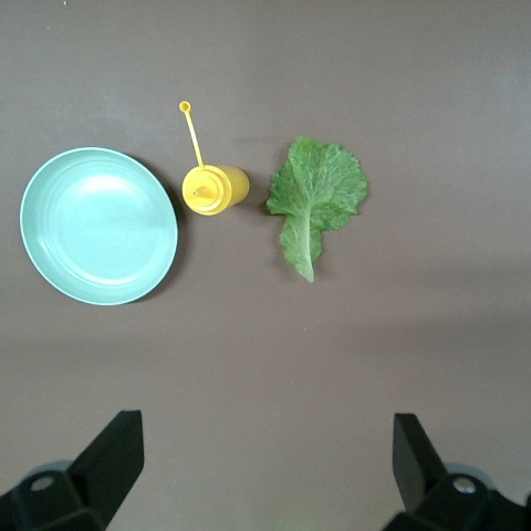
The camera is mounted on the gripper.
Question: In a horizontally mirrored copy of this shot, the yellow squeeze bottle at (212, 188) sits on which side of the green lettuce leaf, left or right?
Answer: right

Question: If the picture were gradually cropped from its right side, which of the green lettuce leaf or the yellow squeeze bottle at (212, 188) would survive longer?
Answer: the yellow squeeze bottle

